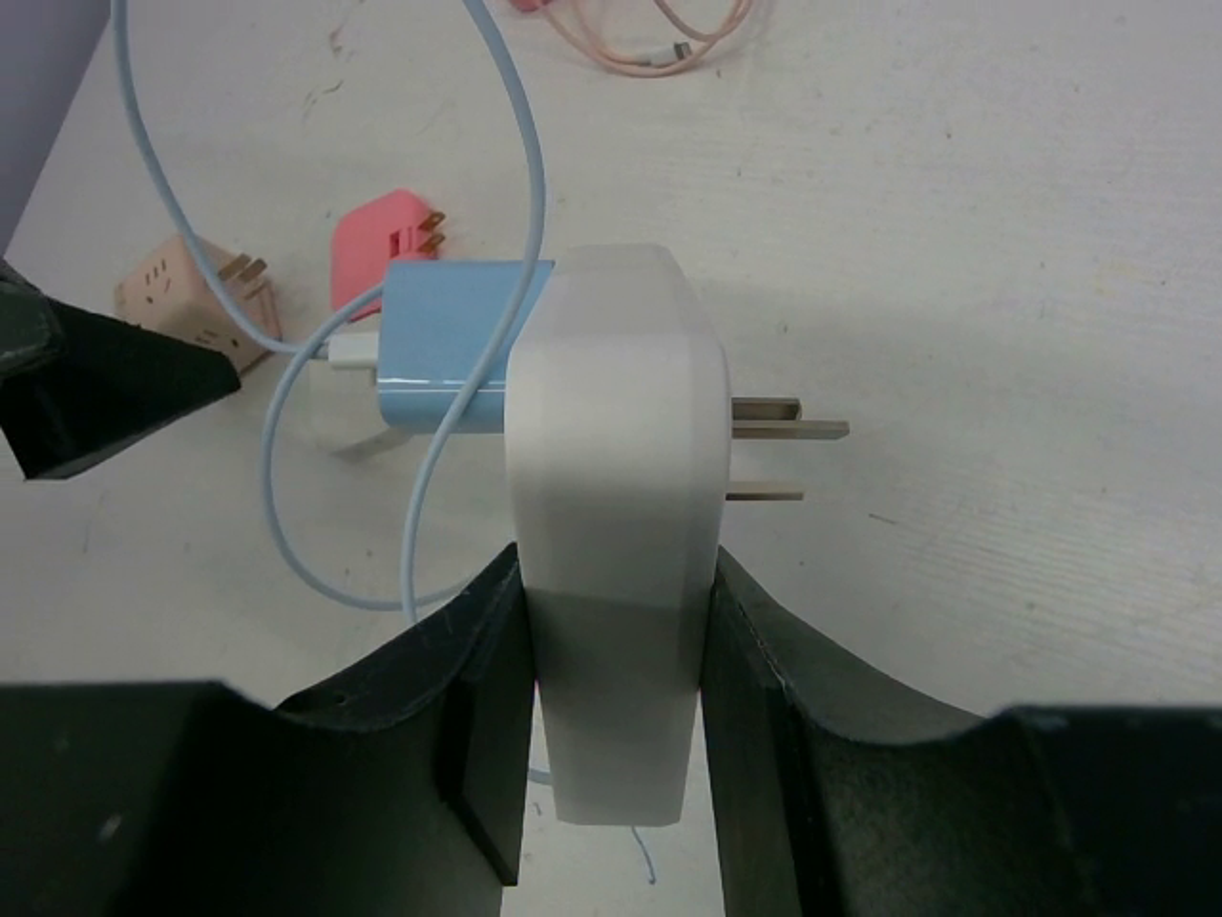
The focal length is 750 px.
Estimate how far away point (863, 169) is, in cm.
28.9
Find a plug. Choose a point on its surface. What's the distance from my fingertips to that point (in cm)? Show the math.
Where the fingertips would meet: pixel (619, 561), depth ≈ 14.9 cm
Plug: pixel (388, 230), depth ≈ 37.5 cm
Ahead = object depth - fingertip depth = 37.5 - 14.9 = 22.6 cm
Right of the fingertips ≈ -11.8 cm
Down from the fingertips ≈ -13.8 cm
Straight-line distance = sqrt(ahead^2 + right^2 + down^2) = sqrt(22.6^2 + (-11.8)^2 + (-13.8)^2) = 29.0 cm
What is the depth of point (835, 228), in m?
0.288
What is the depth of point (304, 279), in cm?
41.9
